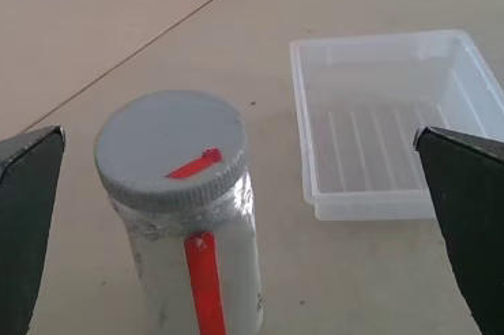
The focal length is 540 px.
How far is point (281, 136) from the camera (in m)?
0.315
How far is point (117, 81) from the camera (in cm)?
37.7
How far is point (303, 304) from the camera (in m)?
0.235
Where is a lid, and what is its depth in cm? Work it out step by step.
Pixel: (170, 145)
Edges: (97, 151), (245, 151)
Size in pixels = 245 - 97 = 148 px
True size ≈ 4.6 cm
Distance from the camera = focal length * true size / size in pixels = 540 * 4.6 / 148 = 16.8 cm
